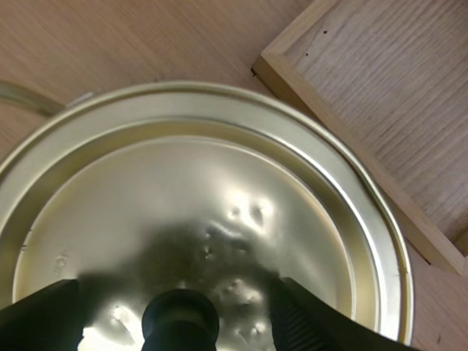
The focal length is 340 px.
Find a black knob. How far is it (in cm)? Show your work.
Position in the image: (181, 320)
Edge pixels: (145, 340), (214, 344)
Size in the image = sqrt((214 - 145)^2 + (344 - 340)^2) = 69 px
Physical size ≈ 2.1 cm
Depth = focal length * physical size / size in the image = 340 * 2.1 / 69 = 10.3 cm
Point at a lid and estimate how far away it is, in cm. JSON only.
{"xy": [154, 185], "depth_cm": 12.4}
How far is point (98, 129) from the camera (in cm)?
11.7
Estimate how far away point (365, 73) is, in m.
0.183
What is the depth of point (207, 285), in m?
0.124
